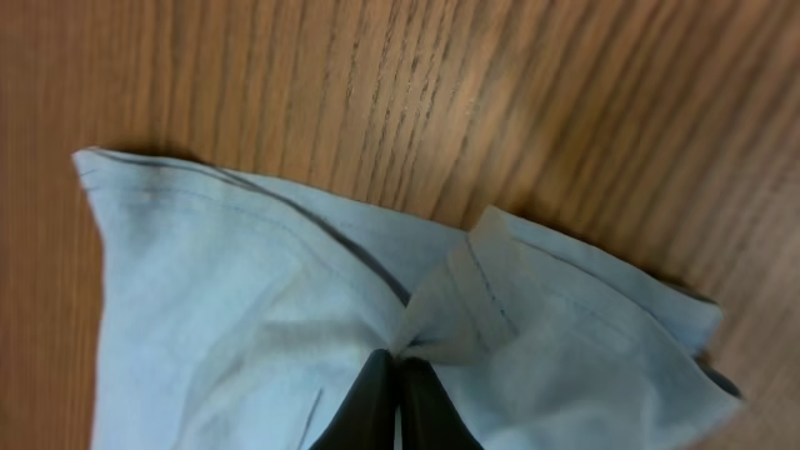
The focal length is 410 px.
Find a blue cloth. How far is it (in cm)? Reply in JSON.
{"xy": [265, 270], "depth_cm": 15.8}
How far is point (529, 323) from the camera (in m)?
0.133
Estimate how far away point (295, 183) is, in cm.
15.0
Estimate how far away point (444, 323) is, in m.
0.142
